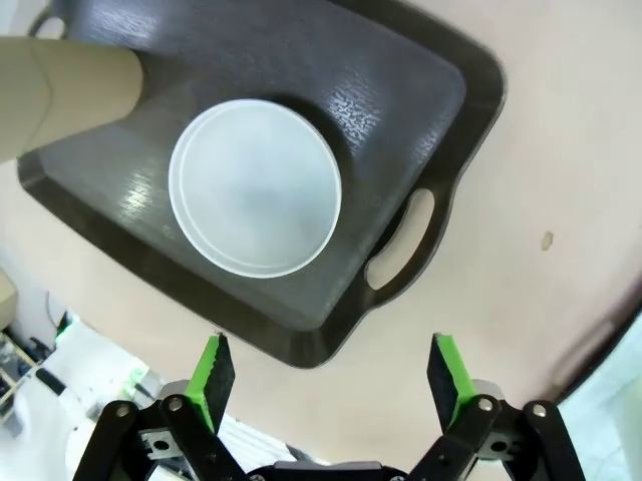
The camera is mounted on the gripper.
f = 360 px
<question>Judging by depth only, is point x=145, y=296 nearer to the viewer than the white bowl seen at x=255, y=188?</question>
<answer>no</answer>
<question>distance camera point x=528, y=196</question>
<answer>240 mm</answer>
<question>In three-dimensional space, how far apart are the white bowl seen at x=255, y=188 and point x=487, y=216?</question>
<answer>171 mm</answer>
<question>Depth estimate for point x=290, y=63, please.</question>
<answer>234 mm</answer>
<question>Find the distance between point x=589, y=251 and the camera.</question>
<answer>244 mm</answer>
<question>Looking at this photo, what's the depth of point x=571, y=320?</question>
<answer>270 mm</answer>
